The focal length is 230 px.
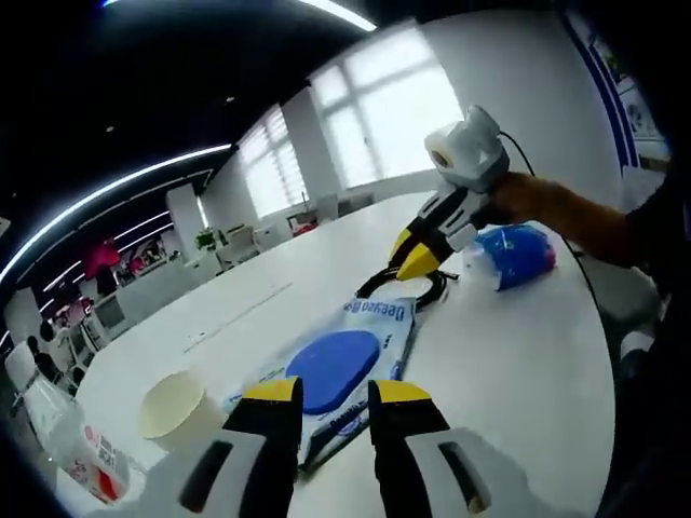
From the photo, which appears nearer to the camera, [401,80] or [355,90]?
[401,80]

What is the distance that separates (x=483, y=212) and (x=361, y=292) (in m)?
0.22

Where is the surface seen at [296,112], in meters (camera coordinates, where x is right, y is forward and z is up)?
(-0.675, 2.765, 2.390)

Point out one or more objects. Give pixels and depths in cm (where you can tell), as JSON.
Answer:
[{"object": "paper cup", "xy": [176, 408], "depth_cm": 10.8}, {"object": "water bottle", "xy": [78, 452]}, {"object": "white table", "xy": [507, 367], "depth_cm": 14.8}, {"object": "blue oval lid", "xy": [342, 368], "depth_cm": 20.2}, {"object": "black coiled cable", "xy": [416, 287]}, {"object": "blue packet", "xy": [515, 256], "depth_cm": 24.1}]

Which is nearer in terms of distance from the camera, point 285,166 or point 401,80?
point 401,80

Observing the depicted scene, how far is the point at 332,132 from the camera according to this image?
2.58 metres

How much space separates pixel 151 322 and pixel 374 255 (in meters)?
0.78

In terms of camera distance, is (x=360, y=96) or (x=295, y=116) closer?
(x=360, y=96)

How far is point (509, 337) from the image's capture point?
6.97 inches

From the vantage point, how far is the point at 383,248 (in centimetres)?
56.2

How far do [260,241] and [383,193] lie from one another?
6.341 ft

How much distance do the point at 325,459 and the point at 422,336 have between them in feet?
0.52

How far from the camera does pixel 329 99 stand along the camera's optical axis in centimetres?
234.6

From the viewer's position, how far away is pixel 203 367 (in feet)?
0.93

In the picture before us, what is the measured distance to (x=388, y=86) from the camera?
1825 mm

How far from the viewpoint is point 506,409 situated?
115mm

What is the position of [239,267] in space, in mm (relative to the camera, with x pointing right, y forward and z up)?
(-445, 930, 27)

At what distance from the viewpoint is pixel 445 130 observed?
0.17 metres
